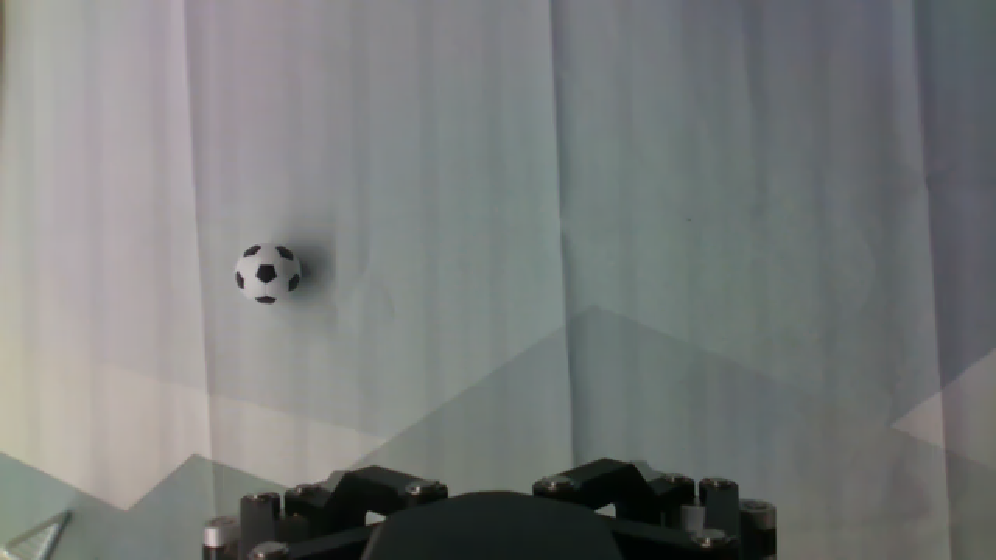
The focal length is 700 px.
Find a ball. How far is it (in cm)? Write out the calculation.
Pixel: (268, 266)
Edge pixels: (268, 245), (268, 304)
Apparent size = 304 - 245 = 59 px
Real size ≈ 3.3 cm
Depth = focal length * real size / apparent size = 700 * 3.3 / 59 = 39.2 cm
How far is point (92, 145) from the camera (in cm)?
42.2
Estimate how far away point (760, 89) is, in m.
0.431
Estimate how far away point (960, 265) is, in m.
0.432
